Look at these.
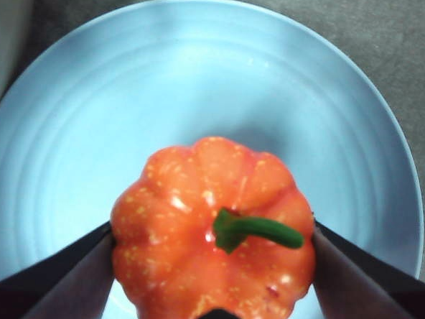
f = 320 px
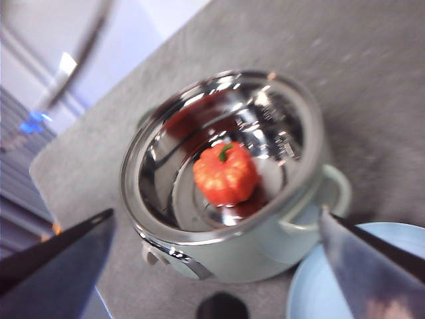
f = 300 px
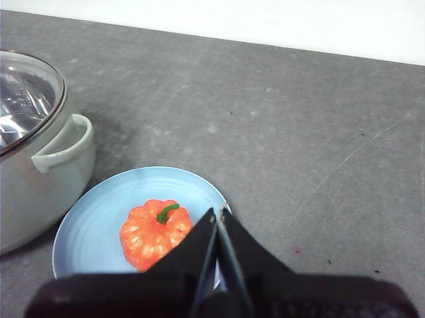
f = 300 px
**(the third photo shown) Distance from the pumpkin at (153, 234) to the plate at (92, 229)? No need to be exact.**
I get 11 cm.

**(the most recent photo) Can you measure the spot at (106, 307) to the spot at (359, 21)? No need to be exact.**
Best guess: 75 cm.

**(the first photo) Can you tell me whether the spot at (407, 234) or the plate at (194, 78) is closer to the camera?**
The spot at (407, 234) is closest.

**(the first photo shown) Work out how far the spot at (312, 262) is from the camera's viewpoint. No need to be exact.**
Close to 11 cm.

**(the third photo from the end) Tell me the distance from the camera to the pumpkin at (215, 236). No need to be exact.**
The camera is 10 cm from the pumpkin at (215, 236).

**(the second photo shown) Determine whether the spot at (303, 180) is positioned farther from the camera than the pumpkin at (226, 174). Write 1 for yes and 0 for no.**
0

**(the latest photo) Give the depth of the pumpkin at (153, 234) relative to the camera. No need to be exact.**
Close to 30 cm.

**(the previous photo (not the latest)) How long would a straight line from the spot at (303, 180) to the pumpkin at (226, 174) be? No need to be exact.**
The distance is about 10 cm.

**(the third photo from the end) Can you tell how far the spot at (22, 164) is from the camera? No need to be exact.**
Estimated at 16 cm.

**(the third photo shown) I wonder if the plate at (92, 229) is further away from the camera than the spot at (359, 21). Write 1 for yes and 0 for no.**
0

